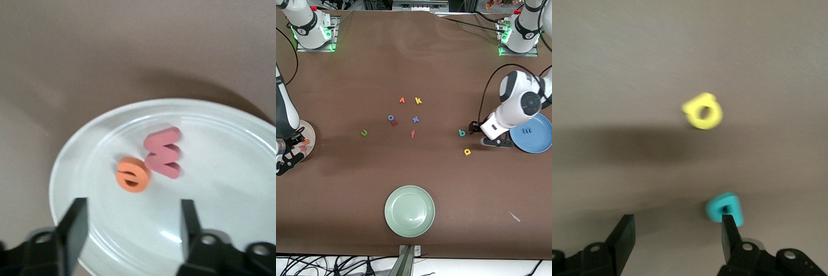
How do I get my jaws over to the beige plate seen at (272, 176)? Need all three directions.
9cm right, 1cm up, 2cm forward
